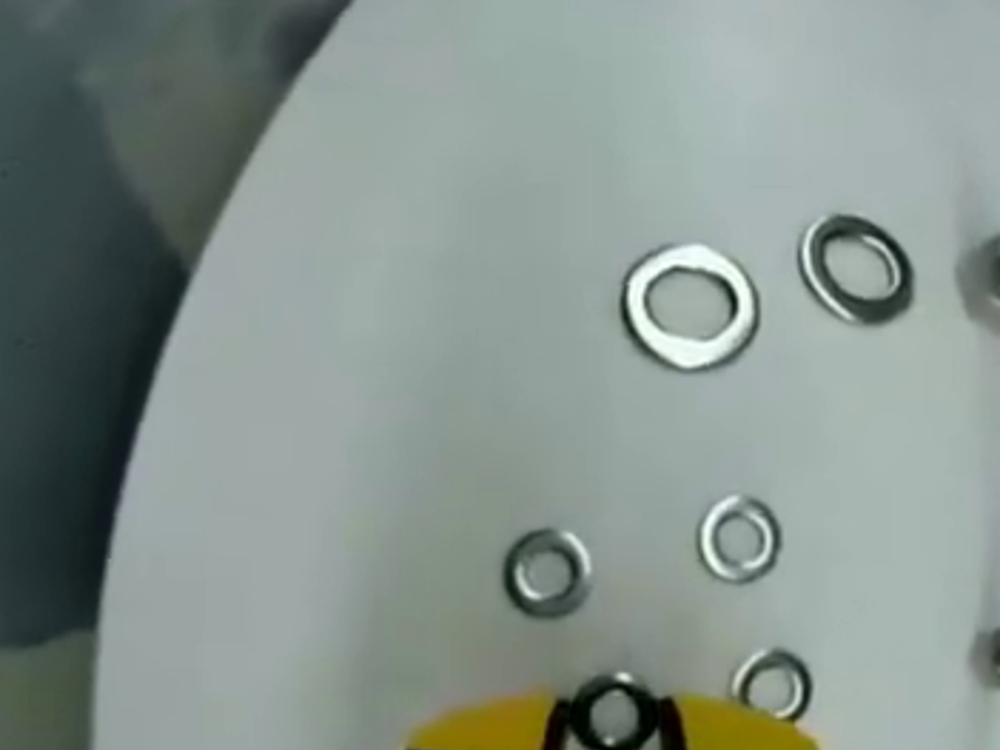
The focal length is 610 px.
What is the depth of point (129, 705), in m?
0.118
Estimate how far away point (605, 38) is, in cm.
18.1
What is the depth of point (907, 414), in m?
0.139
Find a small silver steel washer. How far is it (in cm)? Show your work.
Position in the image: (733, 509)
Opposite edges: (739, 494), (739, 583)
Apparent size = 583 - 494 = 89 px
True size: about 2.0 cm
Distance = focal length * true size / apparent size = 610 * 2.0 / 89 = 13.7 cm
